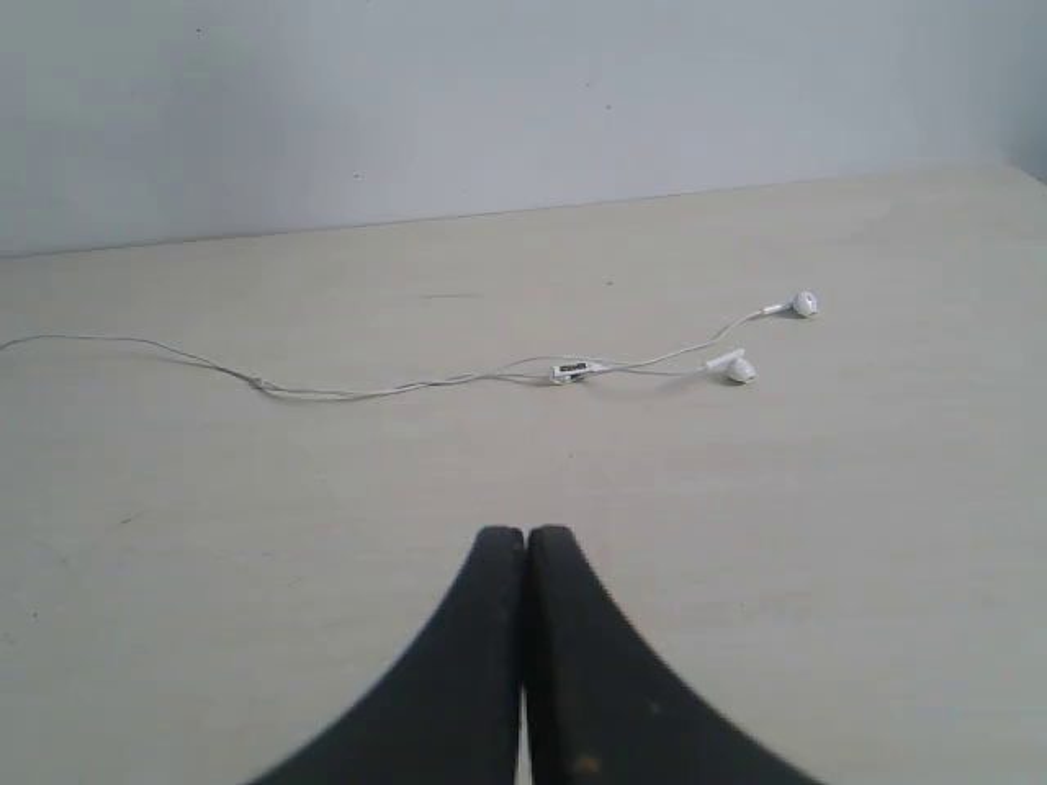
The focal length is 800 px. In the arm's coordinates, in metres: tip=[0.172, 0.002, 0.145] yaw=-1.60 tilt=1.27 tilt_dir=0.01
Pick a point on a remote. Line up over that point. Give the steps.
Remote: pixel (571, 370)
Going straight down, the gripper lands: below the image
Gap right in the image ≈ 0.010 m
Gap up in the image ≈ 0.302 m
Image right, in the arm's axes = (cos(yaw), sin(yaw)) = (cos(-1.60), sin(-1.60)) = (-0.029, -1.000)
Image up, in the arm's axes = (-sin(yaw), cos(yaw)) = (1.000, -0.029)
Move = gap right × image right + gap up × image up = 0.010 × (-0.029, -1.000) + 0.302 × (1.000, -0.029) = (0.302, -0.019) m
Target = tip + move = (0.172, 0.002) + (0.302, -0.019) = (0.474, -0.017) m
Length of the move = √(0.302² + (-0.019)²) = 0.303 m
Already lined up (within 0.02 m)? 0.303 ≥ 0.02, so no
